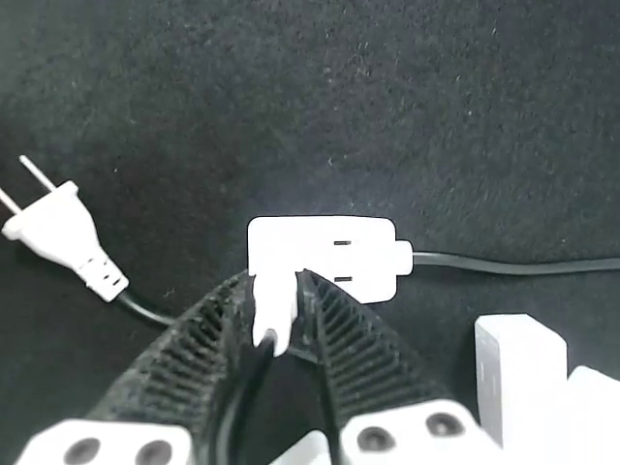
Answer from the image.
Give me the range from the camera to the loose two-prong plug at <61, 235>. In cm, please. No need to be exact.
It's roughly 14 cm from the lens.
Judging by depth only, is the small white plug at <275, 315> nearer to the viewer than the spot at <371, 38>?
yes
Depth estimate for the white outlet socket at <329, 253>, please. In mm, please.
The camera is 146 mm from the white outlet socket at <329, 253>.
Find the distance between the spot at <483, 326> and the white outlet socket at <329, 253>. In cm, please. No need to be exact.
My estimate is 6 cm.
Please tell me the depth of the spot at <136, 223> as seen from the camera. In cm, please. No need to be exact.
The depth is 15 cm.
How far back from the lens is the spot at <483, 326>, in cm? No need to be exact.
Roughly 16 cm.
